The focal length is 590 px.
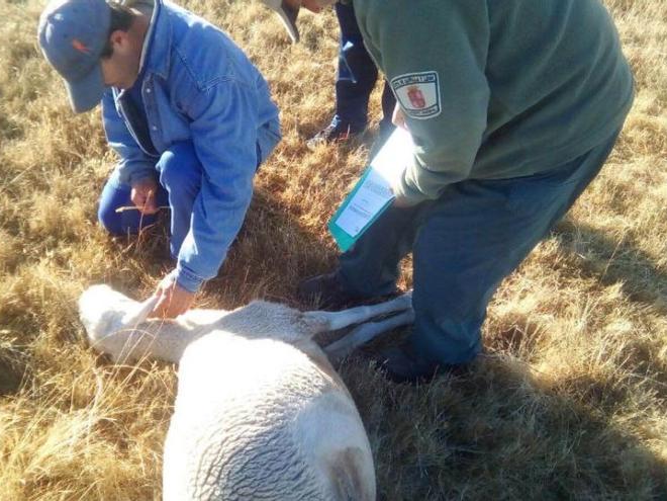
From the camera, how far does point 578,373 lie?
2.56 m

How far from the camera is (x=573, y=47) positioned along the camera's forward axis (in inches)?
66.8

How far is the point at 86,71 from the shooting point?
80.1 inches

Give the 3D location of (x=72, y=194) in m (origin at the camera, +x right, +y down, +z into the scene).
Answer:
(-1.40, -0.30, 3.13)

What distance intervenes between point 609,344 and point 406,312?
0.89 m

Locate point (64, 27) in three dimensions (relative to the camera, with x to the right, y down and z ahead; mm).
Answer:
(-892, -736, 1929)

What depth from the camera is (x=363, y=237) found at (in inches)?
103

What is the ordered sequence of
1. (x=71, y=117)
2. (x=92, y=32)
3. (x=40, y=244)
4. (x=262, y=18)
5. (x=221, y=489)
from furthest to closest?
(x=262, y=18), (x=71, y=117), (x=40, y=244), (x=92, y=32), (x=221, y=489)

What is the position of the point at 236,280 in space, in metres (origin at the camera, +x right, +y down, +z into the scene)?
(-0.47, 0.15, 2.85)

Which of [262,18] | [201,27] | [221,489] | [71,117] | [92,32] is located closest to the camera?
[221,489]

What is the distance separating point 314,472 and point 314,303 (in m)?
1.20

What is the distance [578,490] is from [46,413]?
6.67 feet

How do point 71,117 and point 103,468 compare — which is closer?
point 103,468

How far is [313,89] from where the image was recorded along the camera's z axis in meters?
4.08

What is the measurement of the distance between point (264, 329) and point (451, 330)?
0.73m

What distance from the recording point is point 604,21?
71.9 inches

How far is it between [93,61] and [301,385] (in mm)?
1313

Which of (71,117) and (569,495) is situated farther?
(71,117)

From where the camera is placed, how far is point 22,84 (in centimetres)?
369

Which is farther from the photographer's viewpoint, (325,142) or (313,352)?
(325,142)

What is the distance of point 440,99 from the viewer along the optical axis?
1536 mm

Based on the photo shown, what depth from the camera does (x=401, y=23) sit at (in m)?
1.41

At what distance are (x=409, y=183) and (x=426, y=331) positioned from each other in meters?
0.69
